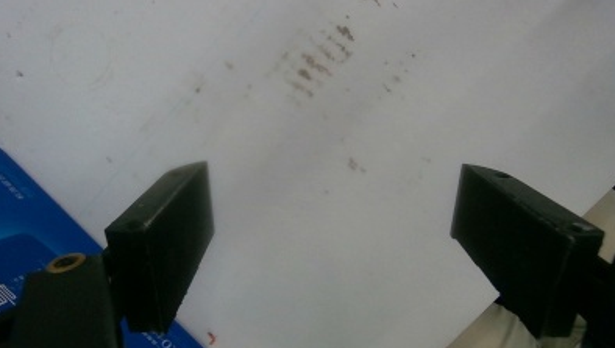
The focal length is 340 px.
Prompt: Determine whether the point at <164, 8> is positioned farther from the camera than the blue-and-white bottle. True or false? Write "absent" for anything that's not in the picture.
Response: absent

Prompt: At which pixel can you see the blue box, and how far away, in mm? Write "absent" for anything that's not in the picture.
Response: <11, 234>, 217 mm

